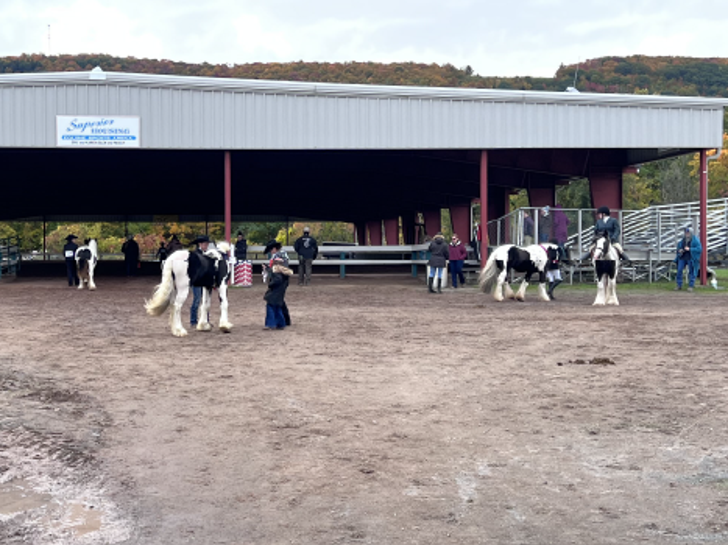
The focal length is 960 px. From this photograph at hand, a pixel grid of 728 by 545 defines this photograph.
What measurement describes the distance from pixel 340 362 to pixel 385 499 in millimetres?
6238

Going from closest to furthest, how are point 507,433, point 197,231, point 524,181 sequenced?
point 507,433 < point 524,181 < point 197,231

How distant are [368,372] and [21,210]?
39934 mm

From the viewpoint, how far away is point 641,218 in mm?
35995

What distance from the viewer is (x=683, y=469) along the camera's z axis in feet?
25.8

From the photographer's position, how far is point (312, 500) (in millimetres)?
6698

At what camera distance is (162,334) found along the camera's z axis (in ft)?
51.5

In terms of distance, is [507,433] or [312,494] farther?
[507,433]

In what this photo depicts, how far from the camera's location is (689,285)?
1163 inches

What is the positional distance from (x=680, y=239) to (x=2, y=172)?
81.5ft

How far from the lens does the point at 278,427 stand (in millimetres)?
8933

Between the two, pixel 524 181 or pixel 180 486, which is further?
pixel 524 181

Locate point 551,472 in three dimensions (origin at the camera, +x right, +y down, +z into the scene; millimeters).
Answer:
(1387, 1520, 7628)

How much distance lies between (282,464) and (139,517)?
161 centimetres

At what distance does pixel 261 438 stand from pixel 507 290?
729 inches

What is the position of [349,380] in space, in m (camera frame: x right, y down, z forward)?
(-0.19, 1.29, 11.55)

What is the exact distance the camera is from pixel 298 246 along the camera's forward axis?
27065 millimetres

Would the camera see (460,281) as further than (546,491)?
Yes

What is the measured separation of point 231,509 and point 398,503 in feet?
3.75

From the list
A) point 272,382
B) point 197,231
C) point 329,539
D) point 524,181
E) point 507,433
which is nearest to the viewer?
point 329,539

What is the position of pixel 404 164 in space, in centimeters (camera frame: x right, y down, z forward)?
(143, -405, 3656)

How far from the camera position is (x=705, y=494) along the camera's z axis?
718 cm

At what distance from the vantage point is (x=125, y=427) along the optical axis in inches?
347
